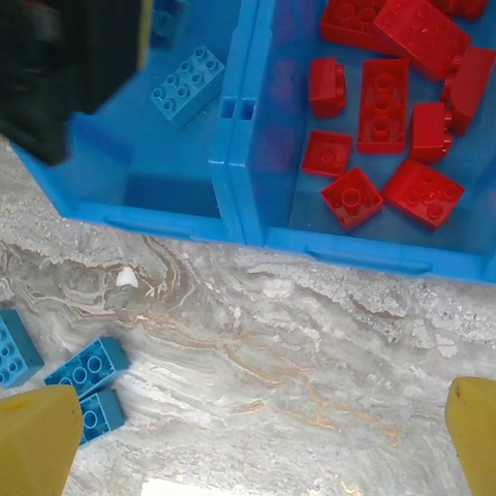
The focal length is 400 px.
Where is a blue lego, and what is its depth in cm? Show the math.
Pixel: (99, 364)
Edges: (76, 355), (100, 388)
Apparent size = √((100 - 76)² + (388 - 355)²) = 41 px
Real size ≈ 3.3 cm
Distance = focal length · real size / apparent size = 400 · 3.3 / 41 = 32.2 cm
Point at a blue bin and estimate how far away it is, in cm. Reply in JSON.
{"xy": [219, 180], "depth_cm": 22.0}
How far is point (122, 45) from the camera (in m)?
0.178
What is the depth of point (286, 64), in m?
0.247
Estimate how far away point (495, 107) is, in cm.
25.6
